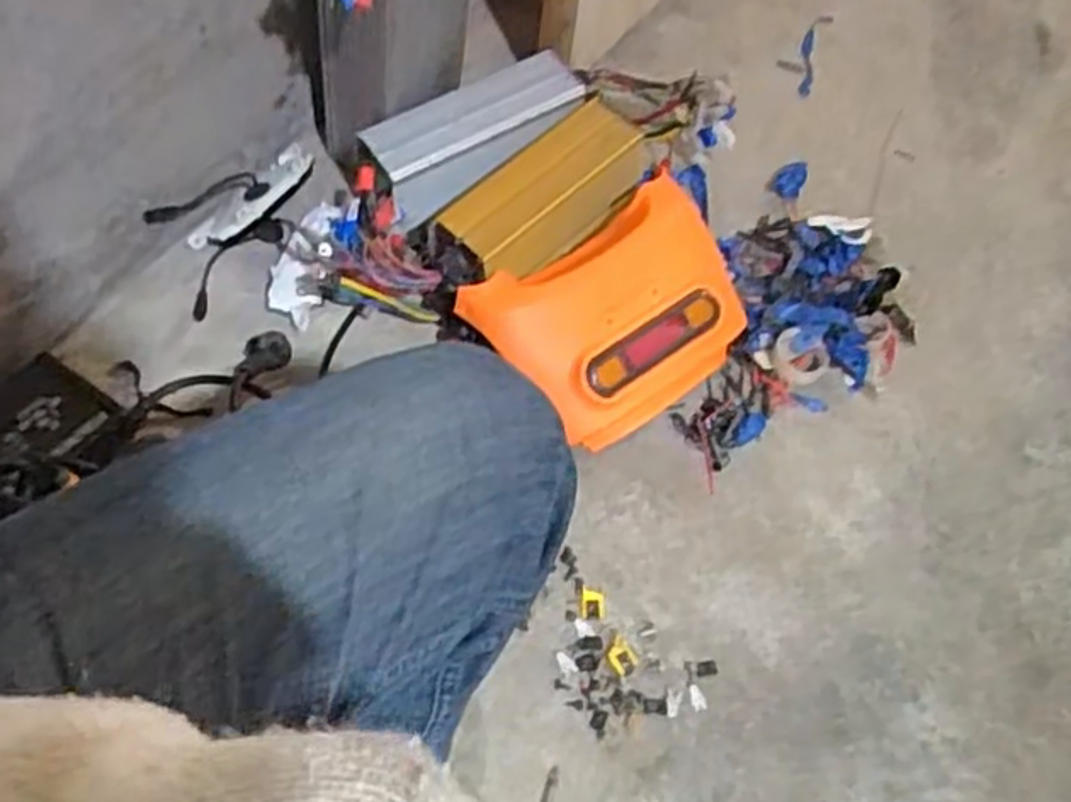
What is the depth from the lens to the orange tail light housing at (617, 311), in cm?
96.1
